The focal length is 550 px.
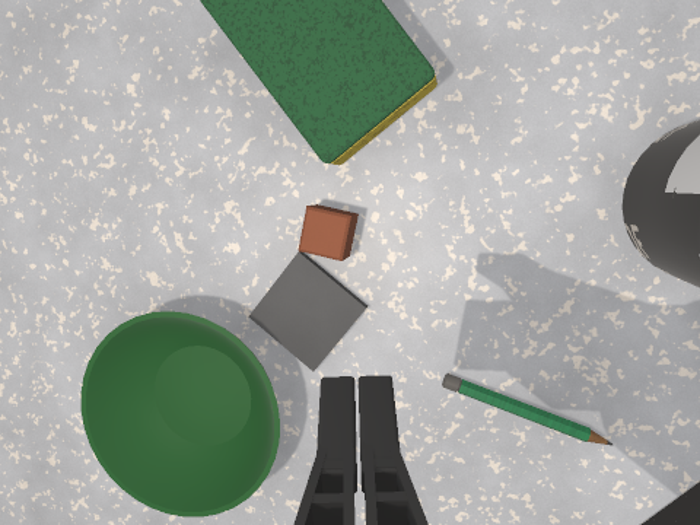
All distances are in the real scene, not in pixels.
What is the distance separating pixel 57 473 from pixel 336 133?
0.279 m

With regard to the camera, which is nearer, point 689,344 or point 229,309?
point 689,344

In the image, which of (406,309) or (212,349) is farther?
(212,349)

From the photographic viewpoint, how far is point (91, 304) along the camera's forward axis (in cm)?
32.8

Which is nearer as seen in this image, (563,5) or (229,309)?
(563,5)

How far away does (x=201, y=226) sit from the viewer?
12.10 inches

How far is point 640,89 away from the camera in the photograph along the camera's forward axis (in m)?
0.255

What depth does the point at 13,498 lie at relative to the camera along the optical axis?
14.15 inches

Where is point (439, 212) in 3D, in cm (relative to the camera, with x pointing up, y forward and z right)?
(2.6, 28.1, 4.5)

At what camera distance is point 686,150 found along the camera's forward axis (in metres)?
0.201

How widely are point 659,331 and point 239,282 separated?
217 millimetres

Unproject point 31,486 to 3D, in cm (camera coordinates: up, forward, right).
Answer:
(-14.3, 35.5, -20.4)

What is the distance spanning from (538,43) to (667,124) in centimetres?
7.0

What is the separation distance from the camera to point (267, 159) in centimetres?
29.5

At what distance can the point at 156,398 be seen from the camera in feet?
1.062

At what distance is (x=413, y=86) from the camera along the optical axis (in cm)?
24.5

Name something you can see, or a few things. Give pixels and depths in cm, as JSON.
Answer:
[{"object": "block", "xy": [328, 232], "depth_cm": 27.0}, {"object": "pencil", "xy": [522, 410], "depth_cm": 27.9}, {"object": "tile", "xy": [308, 311], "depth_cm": 29.6}, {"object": "bowl", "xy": [180, 414], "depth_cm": 32.2}, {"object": "sponge", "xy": [330, 66], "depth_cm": 25.1}]

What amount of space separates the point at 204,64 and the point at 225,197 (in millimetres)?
71
